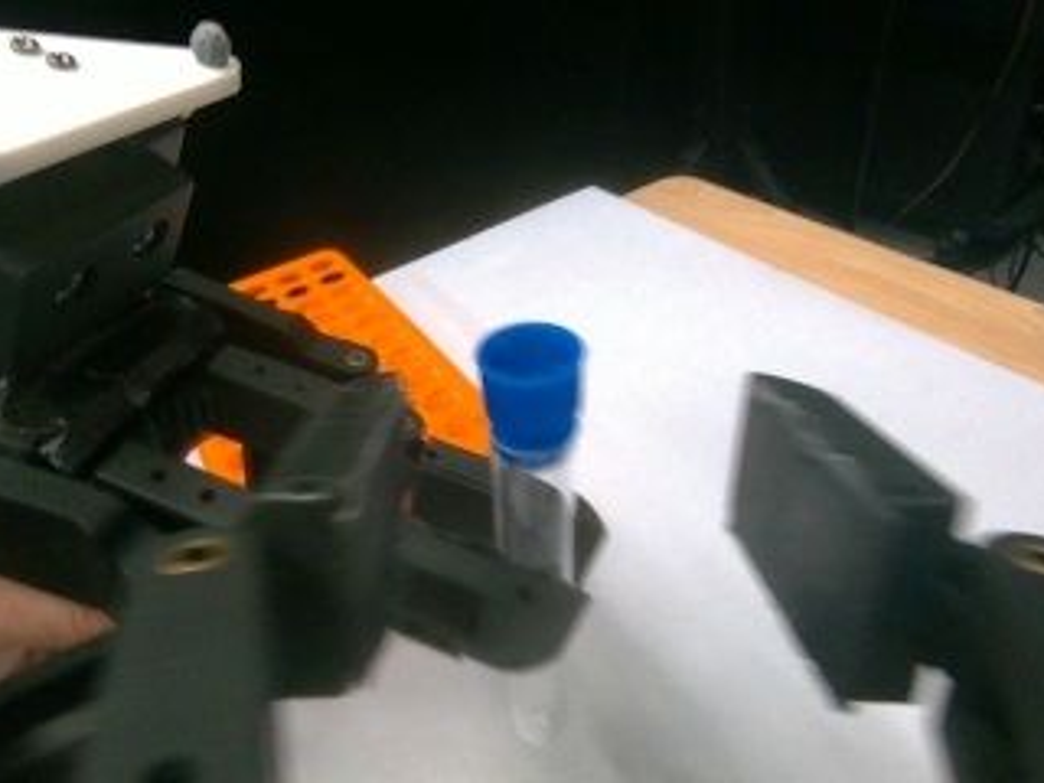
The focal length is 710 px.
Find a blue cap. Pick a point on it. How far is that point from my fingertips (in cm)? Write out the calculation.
Where the fingertips would meet: pixel (557, 432), depth ≈ 11.2 cm
Blue cap: pixel (530, 350), depth ≈ 11.0 cm
Forward = object depth − fingertip depth = 11.0 − 11.2 = -0.2 cm
Right of the fingertips ≈ -0.4 cm
Down from the fingertips ≈ -1.3 cm
Straight-line distance = √(forward² + right² + down²) = √((-0.2)² + (-0.4)² + (-1.3)²) = 1.4 cm
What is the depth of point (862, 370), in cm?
37.4
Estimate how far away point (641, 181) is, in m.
1.544
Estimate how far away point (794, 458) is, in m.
0.082
